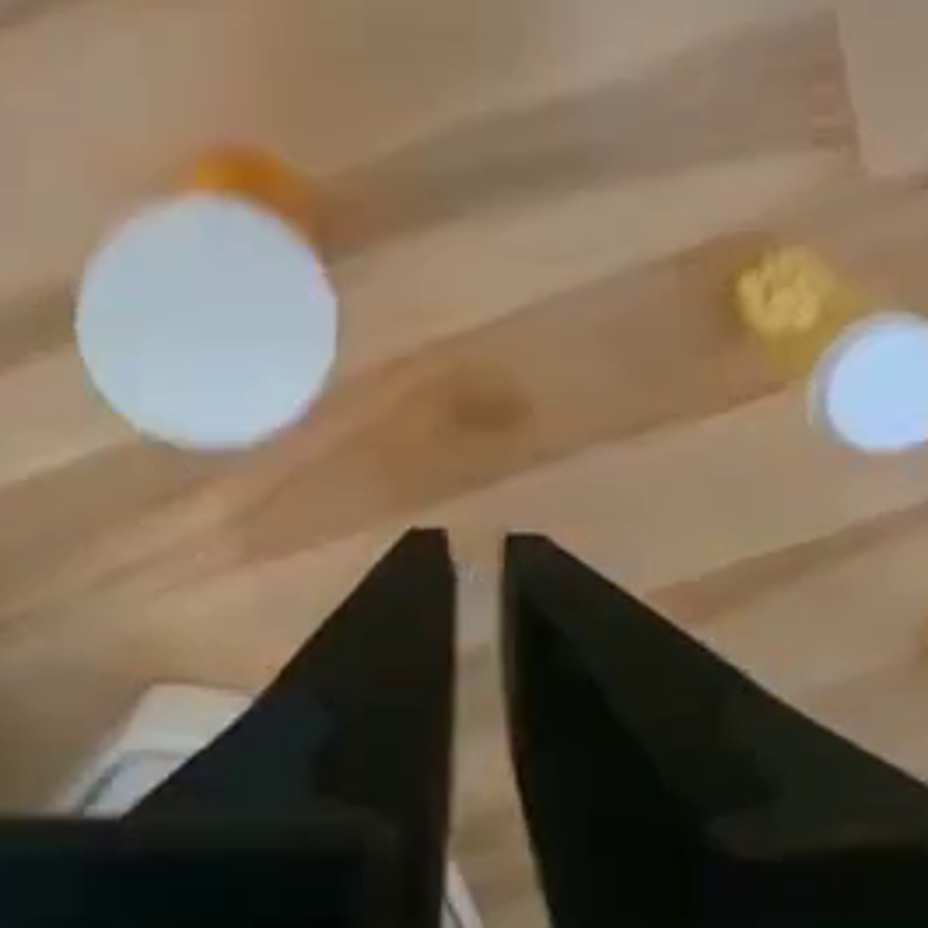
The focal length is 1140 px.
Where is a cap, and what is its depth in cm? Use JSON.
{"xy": [204, 299], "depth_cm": 19.8}
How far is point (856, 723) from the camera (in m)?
0.32
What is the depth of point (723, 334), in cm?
26.9
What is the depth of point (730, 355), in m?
0.27
